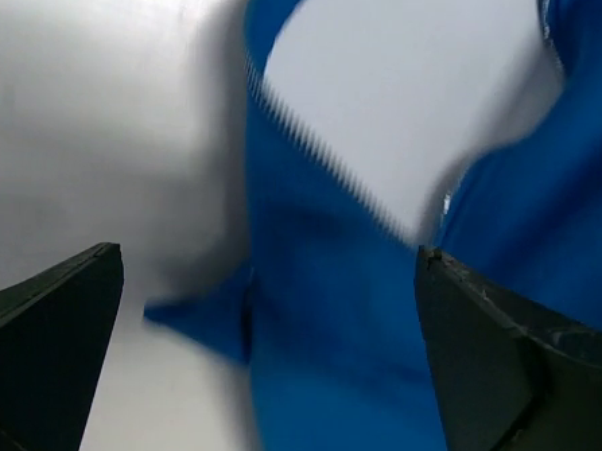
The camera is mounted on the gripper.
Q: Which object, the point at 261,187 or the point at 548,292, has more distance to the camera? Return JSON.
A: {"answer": "point at 548,292"}
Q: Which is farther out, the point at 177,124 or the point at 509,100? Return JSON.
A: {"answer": "point at 509,100"}
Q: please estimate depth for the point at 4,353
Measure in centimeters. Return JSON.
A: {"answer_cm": 8.9}
